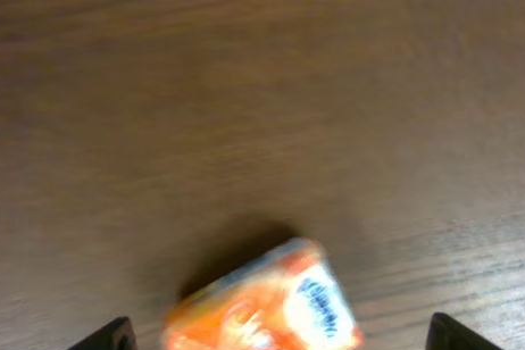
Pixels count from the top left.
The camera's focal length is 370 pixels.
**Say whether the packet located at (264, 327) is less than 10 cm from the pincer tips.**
Yep

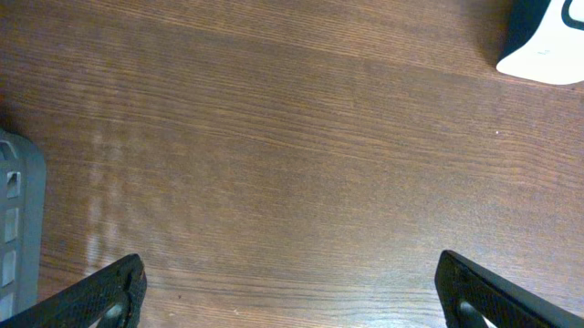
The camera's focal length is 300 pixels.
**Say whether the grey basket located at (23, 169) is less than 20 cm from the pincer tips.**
Nope

